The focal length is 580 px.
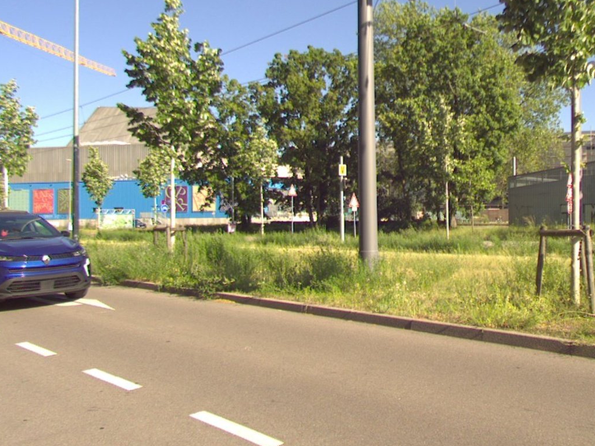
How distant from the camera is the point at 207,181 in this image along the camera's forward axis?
51483 mm

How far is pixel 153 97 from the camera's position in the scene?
43.9 ft

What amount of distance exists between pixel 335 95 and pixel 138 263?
3905 centimetres

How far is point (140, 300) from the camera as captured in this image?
10701mm

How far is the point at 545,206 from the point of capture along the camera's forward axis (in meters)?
39.8

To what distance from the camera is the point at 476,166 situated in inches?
1389

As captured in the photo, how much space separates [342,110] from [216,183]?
12382 millimetres

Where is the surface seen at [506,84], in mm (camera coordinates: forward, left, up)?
(46579, -17551, 11405)

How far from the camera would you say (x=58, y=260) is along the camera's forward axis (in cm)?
1122

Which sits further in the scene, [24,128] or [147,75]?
[24,128]

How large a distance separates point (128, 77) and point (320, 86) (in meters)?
34.6

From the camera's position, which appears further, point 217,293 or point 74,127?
point 74,127

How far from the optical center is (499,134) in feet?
123

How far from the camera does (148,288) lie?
11.8 metres

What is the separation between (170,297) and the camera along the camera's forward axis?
1089cm

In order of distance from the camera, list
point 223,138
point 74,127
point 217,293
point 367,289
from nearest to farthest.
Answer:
1. point 367,289
2. point 217,293
3. point 74,127
4. point 223,138

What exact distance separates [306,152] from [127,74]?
35224mm

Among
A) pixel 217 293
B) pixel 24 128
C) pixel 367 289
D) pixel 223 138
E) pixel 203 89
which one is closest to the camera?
pixel 367 289

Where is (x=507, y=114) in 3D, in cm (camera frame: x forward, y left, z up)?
(3867, -1465, 737)

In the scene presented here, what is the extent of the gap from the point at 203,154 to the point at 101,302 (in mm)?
44167

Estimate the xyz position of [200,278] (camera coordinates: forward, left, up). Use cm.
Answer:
(1185, 184, -106)

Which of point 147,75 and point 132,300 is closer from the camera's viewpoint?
point 132,300

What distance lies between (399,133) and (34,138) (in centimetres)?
3185
